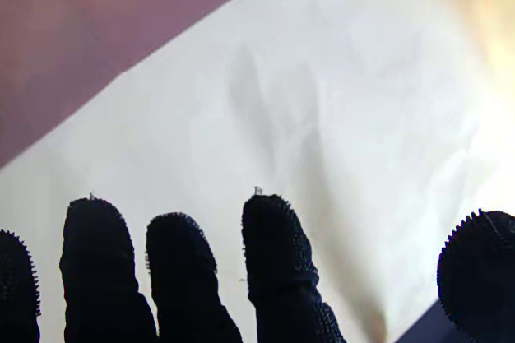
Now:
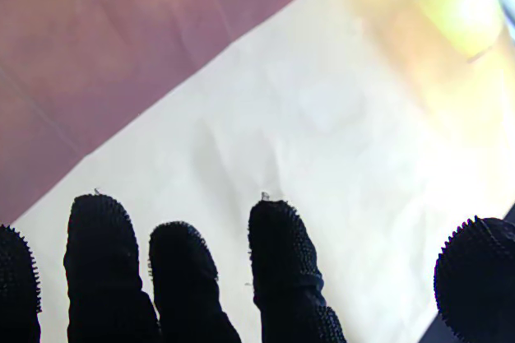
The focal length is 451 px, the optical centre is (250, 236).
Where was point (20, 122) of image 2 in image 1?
[57, 29]
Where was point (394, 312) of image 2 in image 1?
[417, 269]
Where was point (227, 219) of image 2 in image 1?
[261, 153]
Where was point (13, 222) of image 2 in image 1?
[45, 134]
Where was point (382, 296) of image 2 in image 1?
[408, 250]
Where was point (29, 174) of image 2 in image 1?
[63, 86]
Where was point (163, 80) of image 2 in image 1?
out of view
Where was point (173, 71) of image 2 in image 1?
out of view
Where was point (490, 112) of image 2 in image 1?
out of view
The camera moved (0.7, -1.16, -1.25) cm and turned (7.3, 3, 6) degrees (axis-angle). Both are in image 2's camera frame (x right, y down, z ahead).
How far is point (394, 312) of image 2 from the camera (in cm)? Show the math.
Match in image 1: (417, 269)
Lens distortion: small
With the camera's turn undone = (417, 269) rotated by (-7.3, -3, -6) degrees = (398, 310)
Parallax in x = 398 − 394 = 4 px, too small to triangulate
Depth by eye ≈ 102.3 cm
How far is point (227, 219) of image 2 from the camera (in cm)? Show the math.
Match in image 1: (261, 153)
Lens distortion: small
With the camera's turn undone = (261, 153) rotated by (-7.3, -3, -6) degrees = (232, 212)
Parallax in y = 212 − 219 = -7 px, too small to triangulate
Depth by eye ≈ 86.9 cm
